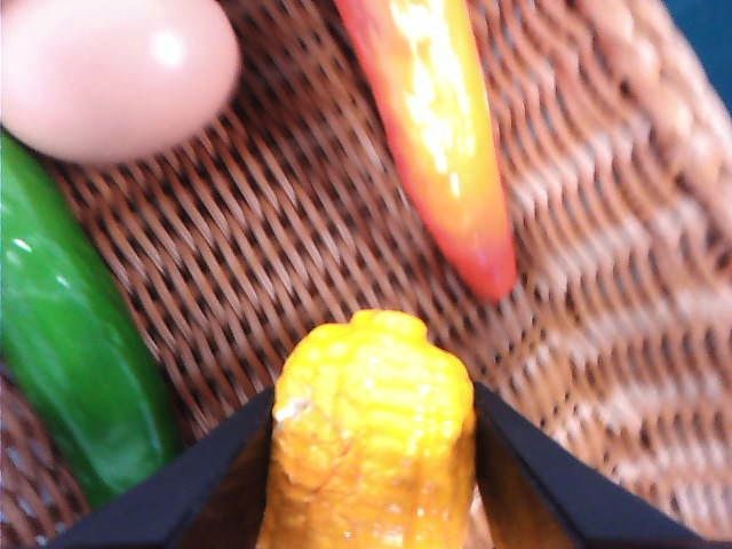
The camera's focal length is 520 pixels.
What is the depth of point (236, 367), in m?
0.148
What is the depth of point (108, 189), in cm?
15.1
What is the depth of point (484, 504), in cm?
10.8
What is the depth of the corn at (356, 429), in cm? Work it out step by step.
Physical span ~ 3.8 cm
Opposite edges: (273, 428), (473, 432)
Span in pixels = sqrt((473 - 273)**2 + (432 - 428)**2) = 200 px
Depth = focal length * physical span / span in pixels = 520 * 3.8 / 200 = 9.9 cm
